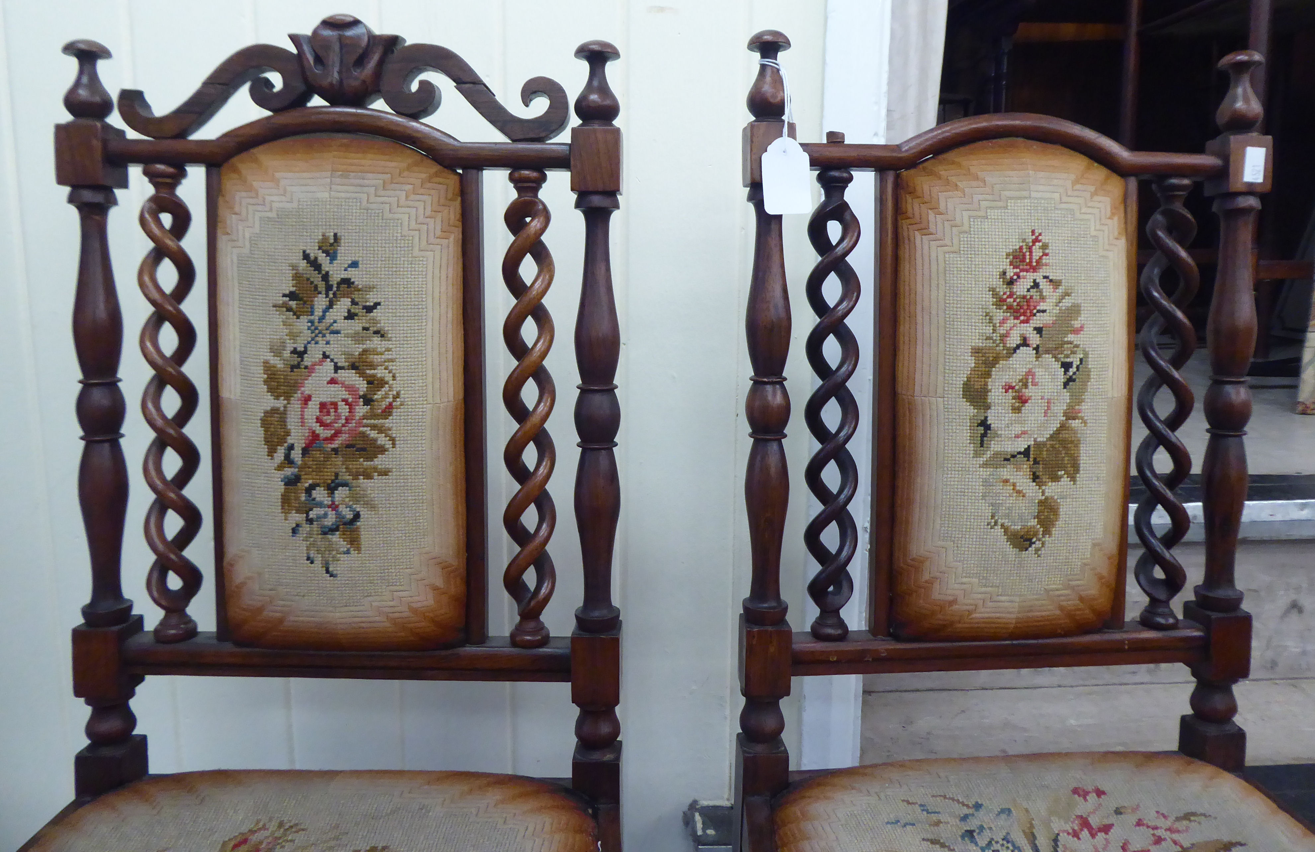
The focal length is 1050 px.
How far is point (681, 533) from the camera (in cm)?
114.8
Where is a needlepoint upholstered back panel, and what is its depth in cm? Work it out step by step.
Location: (342, 395)
Endpoints: (334, 138), (346, 647)
Apparent size = sqrt((346 - 334)^2 + (647 - 138)^2) = 509 px
True size ≈ 41.0 cm
Distance from the camera = focal length * true size / apparent size = 1050 * 41.0 / 509 = 84.6 cm
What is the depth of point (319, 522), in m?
0.85
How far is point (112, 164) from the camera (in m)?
0.85
